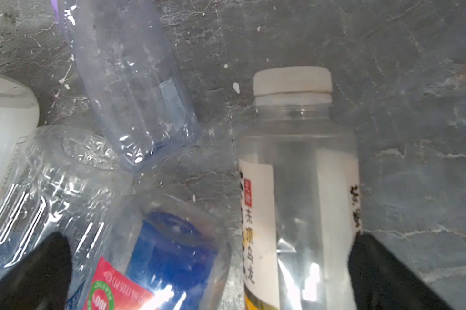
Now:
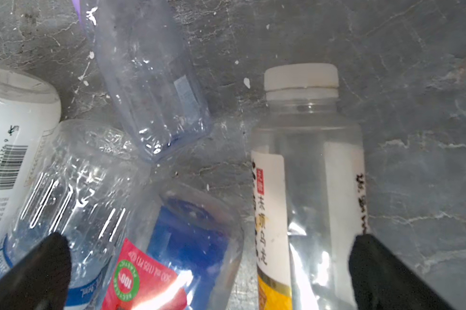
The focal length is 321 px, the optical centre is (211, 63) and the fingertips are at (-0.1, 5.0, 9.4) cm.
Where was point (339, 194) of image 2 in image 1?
[332, 207]
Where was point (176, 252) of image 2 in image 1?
[158, 269]
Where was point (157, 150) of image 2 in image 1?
[138, 159]
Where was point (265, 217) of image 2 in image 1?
[252, 232]
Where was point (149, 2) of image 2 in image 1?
[134, 2]
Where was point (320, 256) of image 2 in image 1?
[311, 270]
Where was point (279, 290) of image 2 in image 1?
out of view
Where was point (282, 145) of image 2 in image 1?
[272, 154]
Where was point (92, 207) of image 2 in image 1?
[66, 221]
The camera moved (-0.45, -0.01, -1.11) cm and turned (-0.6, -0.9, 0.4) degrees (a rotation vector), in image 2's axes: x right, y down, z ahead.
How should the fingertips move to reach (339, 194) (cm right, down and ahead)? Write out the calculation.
Match in image 1: (332, 207)
Lens distortion: small
With the camera's turn undone = (332, 207) rotated by (0.6, 0.9, -0.4) degrees = (338, 203)
Shift in y = 203 − 194 = 9 px, too small to triangulate
Depth ≈ 15.0 cm
Right of the camera ≈ 6.0 cm
Down from the camera ≈ 5.8 cm
From the fingertips = (right, down, depth) − fingertips = (6.0, 5.8, 15.0) − (-0.1, 5.0, 9.4) = (6.1, 0.8, 5.6) cm
Would closing now pinch that exact spot? no
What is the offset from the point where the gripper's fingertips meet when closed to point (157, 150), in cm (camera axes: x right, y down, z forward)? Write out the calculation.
Match in image 1: (138, 159)
Lens distortion: small
With the camera's turn undone = (138, 159) rotated by (0.6, 0.9, -0.4) degrees = (144, 156)
Shift in x = 144 − 157 = -13 px
Pixels from centre = 144 − 211 = -67 px
Depth = (focal length × move right − pixels from centre × move ahead) ÷ shift = (321 × (-0.45) − (-67) × (-1.11)) ÷ (-13) = (-144.45 − 74.37) ÷ (-13) = -218.82 ÷ (-13) = 16.8 cm
Right of the camera ≈ -2.8 cm
Down from the camera ≈ 4.3 cm
From the fingertips = (right, down, depth) − fingertips = (-2.8, 4.3, 16.8) − (-0.1, 5.0, 9.4) = (-2.7, -0.7, 7.4) cm
Would closing now pinch that exact spot? no
